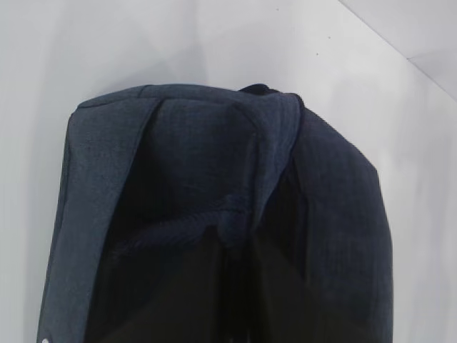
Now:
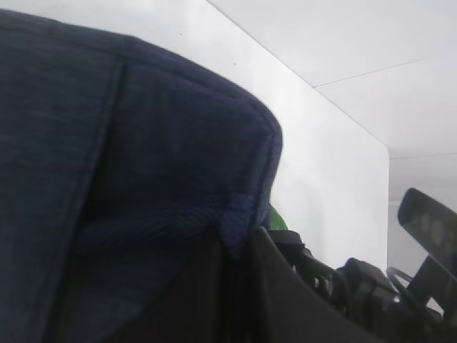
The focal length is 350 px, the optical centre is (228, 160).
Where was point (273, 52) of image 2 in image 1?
[372, 25]
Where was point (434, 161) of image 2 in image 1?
out of view
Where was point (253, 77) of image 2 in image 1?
[350, 54]
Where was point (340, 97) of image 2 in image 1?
[440, 72]
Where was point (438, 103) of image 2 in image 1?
out of view
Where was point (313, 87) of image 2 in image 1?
[410, 61]
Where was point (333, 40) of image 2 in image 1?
[446, 11]
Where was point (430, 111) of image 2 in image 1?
out of view
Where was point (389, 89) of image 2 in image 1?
out of view
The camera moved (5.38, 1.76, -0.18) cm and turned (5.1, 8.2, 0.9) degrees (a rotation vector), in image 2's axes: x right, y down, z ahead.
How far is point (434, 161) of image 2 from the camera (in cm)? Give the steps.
Same point in image 1: out of view, so can't triangulate
Estimated depth: about 87.5 cm
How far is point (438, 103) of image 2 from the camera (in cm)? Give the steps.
Same point in image 1: out of view, so can't triangulate
Estimated depth: about 60.8 cm
